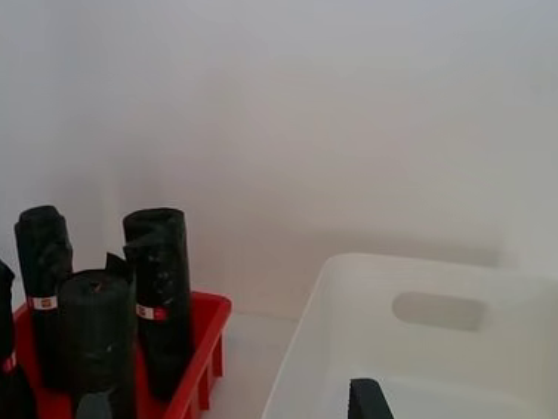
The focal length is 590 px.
Operator: Which is at less depth: the spot at (227, 54) or the spot at (28, 255)?
Robot: From the camera's viewpoint, the closer of the spot at (227, 54) and the spot at (28, 255) is the spot at (28, 255).
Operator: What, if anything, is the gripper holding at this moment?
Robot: Nothing visible
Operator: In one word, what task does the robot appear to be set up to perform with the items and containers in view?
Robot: Transferring
Operator: The white box near (443, 387) is how far from the camera?
Robot: Seen from the camera, the white box near (443, 387) lies at a depth of 20.2 inches.
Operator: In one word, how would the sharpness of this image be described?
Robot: Soft
